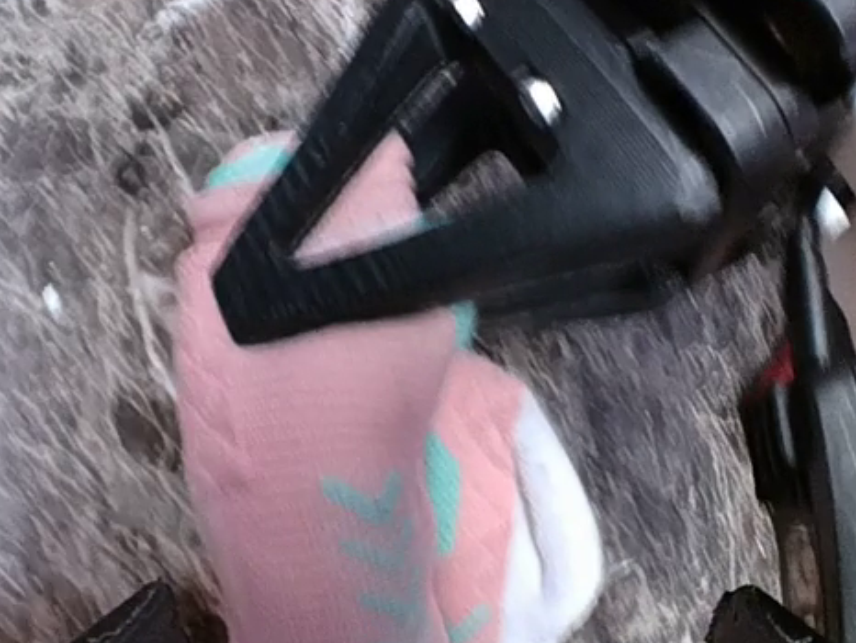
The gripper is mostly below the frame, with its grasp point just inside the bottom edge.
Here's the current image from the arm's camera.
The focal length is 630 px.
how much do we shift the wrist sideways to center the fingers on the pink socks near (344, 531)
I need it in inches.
0.7 left

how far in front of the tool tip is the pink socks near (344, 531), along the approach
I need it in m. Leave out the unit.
0.005

